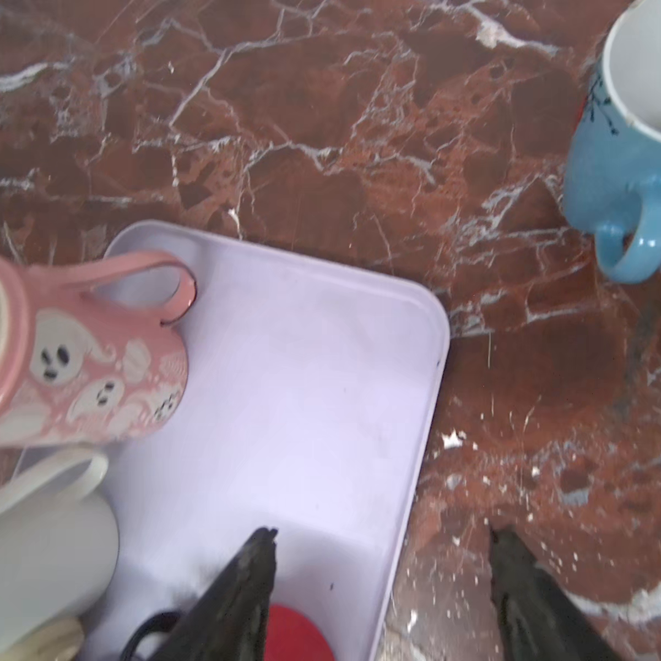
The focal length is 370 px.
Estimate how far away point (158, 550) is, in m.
0.25
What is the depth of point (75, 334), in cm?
18.5
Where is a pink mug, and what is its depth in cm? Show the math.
Location: (4, 359)
Edge pixels: (30, 266), (30, 445)
Span in the image = 445 − 266 = 179 px
Real span ≈ 8.3 cm
Depth = focal length × real span / span in the image = 370 × 8.3 / 179 = 17.2 cm
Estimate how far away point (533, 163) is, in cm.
26.6
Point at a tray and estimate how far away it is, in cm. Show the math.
Location: (291, 442)
Edge pixels: (130, 441), (420, 460)
Span in the image = √((420 − 130)² + (460 − 441)²) = 291 px
Real span ≈ 20.5 cm
Depth = focal length × real span / span in the image = 370 × 20.5 / 291 = 26.1 cm
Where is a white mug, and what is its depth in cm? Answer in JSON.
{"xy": [4, 565], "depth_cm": 19.1}
